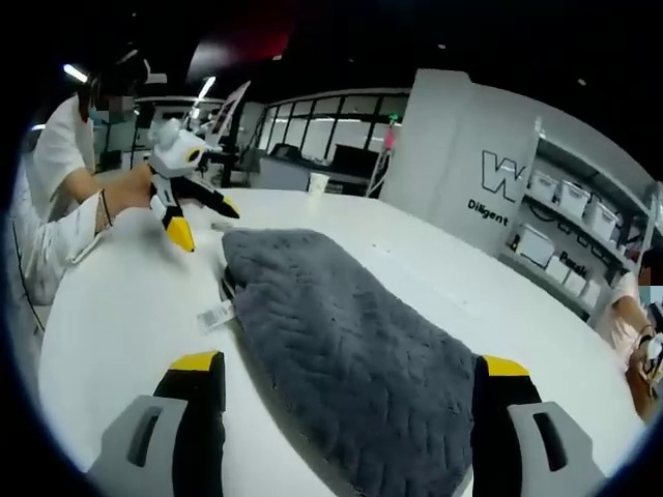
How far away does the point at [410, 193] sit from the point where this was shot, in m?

2.548

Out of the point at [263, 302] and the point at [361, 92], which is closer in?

point at [263, 302]

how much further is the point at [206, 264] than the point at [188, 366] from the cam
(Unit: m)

0.184

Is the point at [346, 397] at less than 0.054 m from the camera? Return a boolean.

False

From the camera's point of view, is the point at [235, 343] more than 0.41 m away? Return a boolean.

False

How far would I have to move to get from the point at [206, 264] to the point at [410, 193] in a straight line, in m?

2.634

